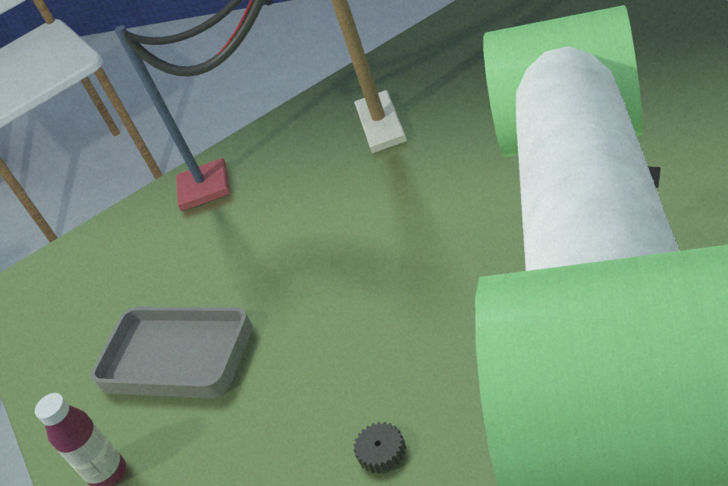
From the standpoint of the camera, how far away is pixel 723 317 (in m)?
0.346

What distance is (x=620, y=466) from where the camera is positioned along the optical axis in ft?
1.174

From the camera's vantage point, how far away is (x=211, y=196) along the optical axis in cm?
128.4

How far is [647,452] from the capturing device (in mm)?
352

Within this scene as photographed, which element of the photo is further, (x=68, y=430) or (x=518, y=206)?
(x=518, y=206)

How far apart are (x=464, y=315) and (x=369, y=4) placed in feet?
8.349

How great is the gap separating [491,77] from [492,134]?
1.692 ft

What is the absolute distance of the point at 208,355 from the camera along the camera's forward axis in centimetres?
107.6

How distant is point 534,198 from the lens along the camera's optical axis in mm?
516

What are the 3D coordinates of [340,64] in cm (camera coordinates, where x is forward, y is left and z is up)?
(314.0, 8.1, 60.6)

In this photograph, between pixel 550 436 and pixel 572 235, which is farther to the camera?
pixel 572 235

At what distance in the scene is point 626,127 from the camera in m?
0.578

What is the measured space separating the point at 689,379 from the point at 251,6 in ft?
3.011

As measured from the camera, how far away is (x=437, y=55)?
138.9cm

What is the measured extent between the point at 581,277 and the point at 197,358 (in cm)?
76.2

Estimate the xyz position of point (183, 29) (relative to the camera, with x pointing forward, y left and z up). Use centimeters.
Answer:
(365.2, 71.7, 84.7)

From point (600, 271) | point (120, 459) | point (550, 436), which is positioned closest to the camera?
point (550, 436)
